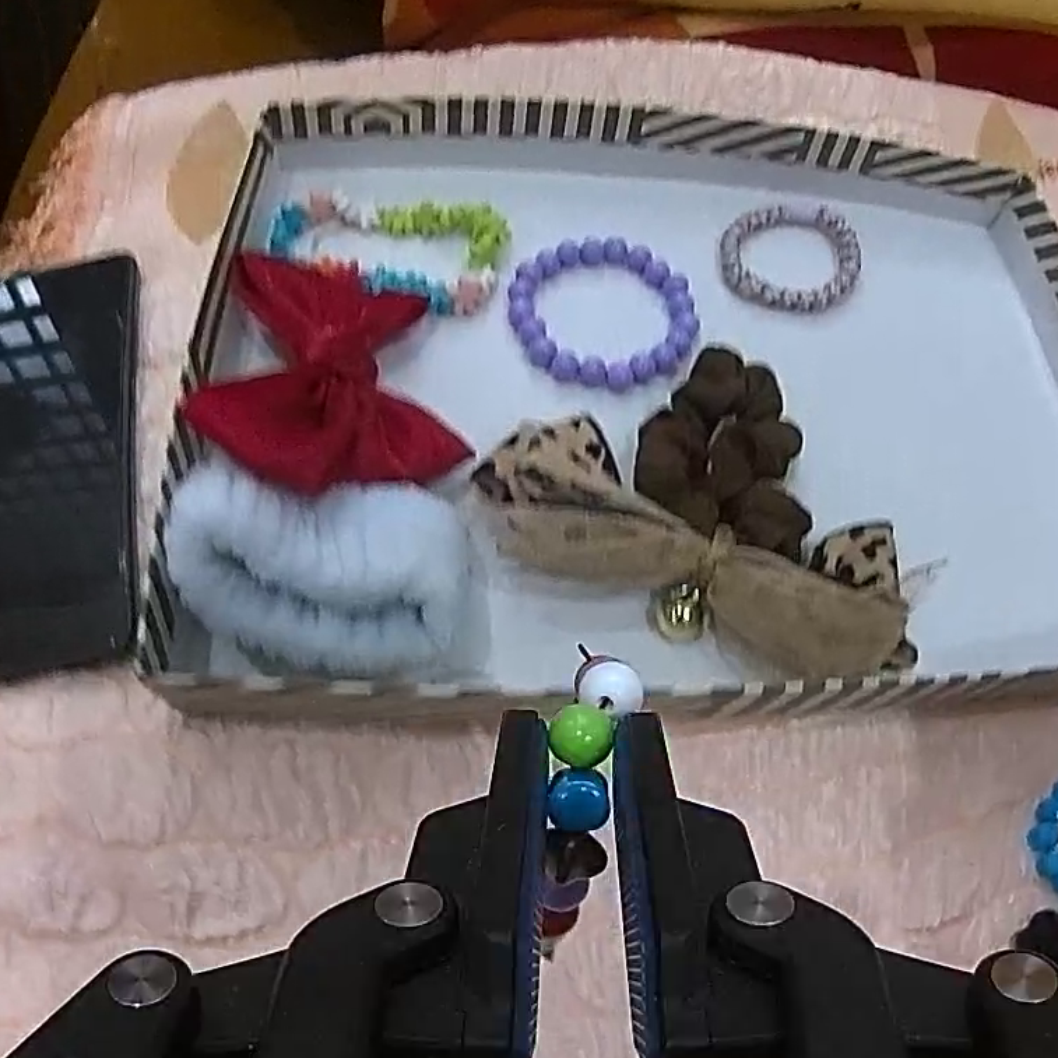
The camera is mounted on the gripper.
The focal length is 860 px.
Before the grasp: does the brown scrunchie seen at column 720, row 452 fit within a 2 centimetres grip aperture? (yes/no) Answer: No
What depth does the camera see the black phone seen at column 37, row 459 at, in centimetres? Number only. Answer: 24.2
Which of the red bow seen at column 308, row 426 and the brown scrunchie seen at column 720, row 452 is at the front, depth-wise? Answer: red bow
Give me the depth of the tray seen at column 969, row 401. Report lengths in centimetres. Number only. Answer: 30.4
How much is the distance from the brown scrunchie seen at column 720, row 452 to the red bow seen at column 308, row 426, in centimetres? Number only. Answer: 11.9
